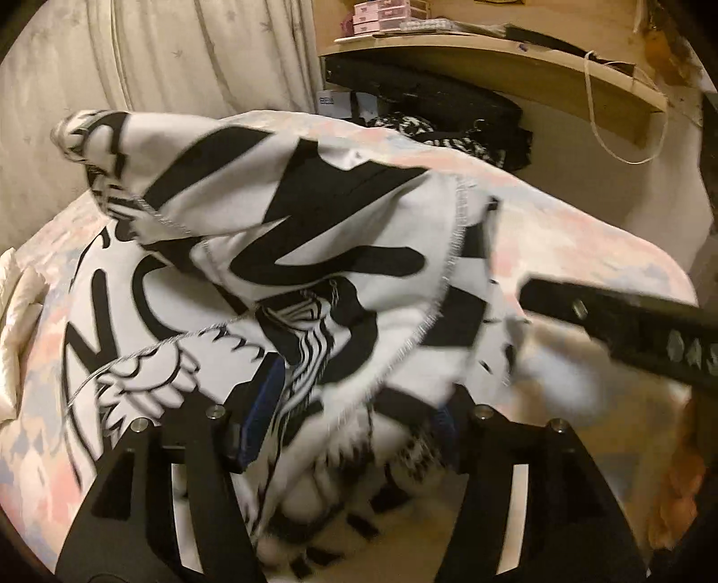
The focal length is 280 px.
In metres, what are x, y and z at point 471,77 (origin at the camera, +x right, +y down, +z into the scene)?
(0.407, -0.753, 0.705)

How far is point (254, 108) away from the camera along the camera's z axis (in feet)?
3.606

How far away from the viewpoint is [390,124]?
0.905 metres

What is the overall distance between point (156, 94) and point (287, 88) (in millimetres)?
695

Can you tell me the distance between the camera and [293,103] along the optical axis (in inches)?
45.02

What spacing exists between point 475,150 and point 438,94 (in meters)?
0.232

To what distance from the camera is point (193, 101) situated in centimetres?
97.3

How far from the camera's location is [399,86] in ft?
2.633

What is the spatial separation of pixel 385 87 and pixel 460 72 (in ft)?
0.959

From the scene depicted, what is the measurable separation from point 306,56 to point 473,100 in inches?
35.16

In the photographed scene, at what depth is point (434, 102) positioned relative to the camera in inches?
29.72

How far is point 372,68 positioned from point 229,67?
741 millimetres

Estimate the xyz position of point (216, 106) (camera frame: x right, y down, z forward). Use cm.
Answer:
(-74.2, -96.8, 106.6)

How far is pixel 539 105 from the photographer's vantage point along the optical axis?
0.602 metres

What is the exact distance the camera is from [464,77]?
28.30 inches

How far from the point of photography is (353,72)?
87.9 centimetres

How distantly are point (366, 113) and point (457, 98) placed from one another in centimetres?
44.8

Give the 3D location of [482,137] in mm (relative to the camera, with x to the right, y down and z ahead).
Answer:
(403, -495, 730)
